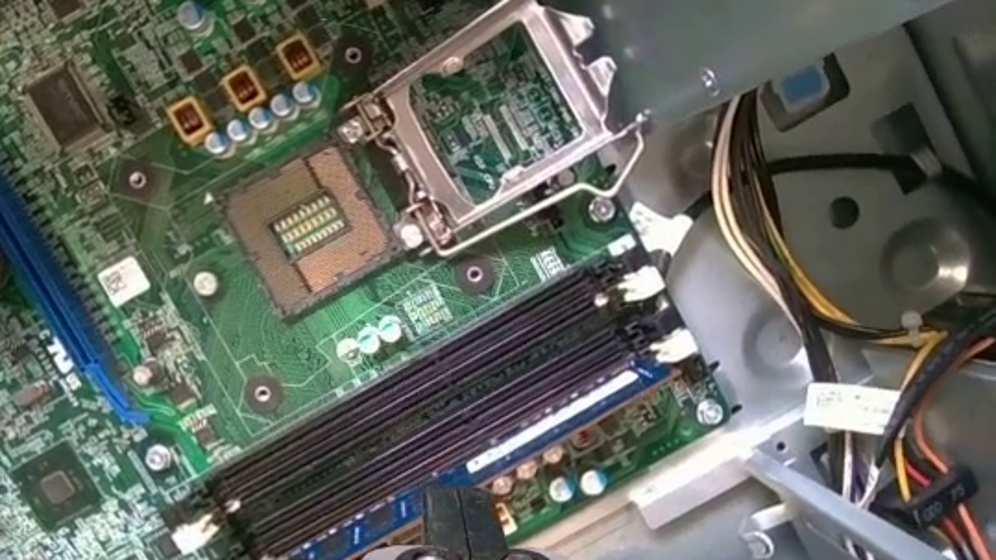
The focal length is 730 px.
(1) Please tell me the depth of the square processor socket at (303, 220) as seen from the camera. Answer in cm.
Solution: around 22.0 cm
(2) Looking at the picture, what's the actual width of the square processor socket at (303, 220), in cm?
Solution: around 4.0 cm
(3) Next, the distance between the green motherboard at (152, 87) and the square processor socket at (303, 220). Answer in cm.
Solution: around 6.0 cm
